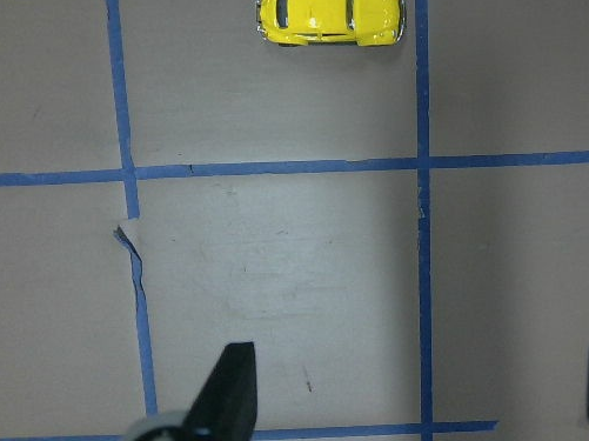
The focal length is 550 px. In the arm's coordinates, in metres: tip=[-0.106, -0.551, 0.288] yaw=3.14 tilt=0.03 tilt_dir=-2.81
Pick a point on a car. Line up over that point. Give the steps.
Car: pixel (298, 12)
Where the gripper would land: (383, 193)
Offset right in the image ≈ -0.060 m
Offset up in the image ≈ 0.142 m
Image right, in the arm's axes = (cos(yaw), sin(yaw)) = (cos(3.14), sin(3.14)) = (-1.000, 0.002)
Image up, in the arm's axes = (-sin(yaw), cos(yaw)) = (-0.002, -1.000)
Move = offset right × image right + offset up × image up = -0.060 × (-1.000, 0.002) + 0.142 × (-0.002, -1.000) = (0.060, -0.142) m
Target = tip + move = (-0.106, -0.551) + (0.060, -0.142) = (-0.046, -0.693) m
Distance to move = √(0.060² + (-0.142)²) = 0.154 m
Already lined up (within 0.02 m)? 0.154 ≥ 0.02, so no
